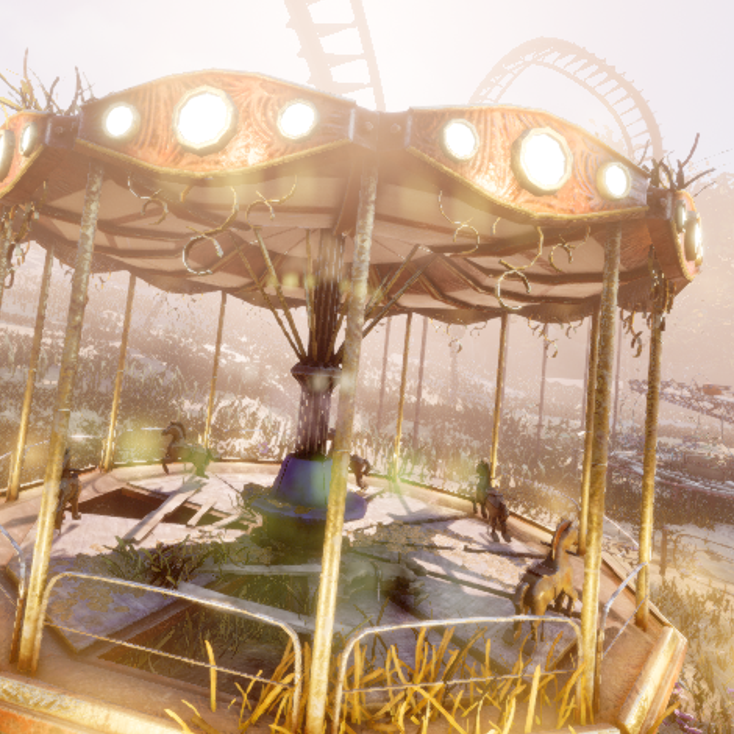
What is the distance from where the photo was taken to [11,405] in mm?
13693

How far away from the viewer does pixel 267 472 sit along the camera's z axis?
9786 millimetres

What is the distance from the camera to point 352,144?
8.86 feet

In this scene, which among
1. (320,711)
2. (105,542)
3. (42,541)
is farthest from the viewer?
(105,542)

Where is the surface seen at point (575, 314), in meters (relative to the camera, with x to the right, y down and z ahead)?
(3.06, -0.83, 7.78)

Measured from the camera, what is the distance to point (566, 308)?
7.95 metres

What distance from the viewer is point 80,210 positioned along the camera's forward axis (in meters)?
4.47

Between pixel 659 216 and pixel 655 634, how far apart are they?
3.86m

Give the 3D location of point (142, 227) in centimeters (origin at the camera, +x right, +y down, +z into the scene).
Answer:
(-234, -147, 489)

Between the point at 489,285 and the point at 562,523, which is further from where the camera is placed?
the point at 489,285

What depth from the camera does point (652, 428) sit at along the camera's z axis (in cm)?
525

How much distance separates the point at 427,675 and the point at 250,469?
6.41 metres

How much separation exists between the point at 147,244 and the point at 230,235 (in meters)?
1.02

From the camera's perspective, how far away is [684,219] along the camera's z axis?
3844mm

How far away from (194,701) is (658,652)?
12.4 ft

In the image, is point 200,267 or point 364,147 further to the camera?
point 200,267

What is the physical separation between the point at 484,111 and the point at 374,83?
12988mm

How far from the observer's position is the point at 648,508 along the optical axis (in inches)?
207

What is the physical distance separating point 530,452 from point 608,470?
17.3 ft

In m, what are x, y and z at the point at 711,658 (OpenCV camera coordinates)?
(4.98, 4.21, 8.35)

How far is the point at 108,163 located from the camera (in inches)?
128

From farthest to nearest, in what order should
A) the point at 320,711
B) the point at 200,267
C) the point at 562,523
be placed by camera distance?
the point at 200,267 → the point at 562,523 → the point at 320,711
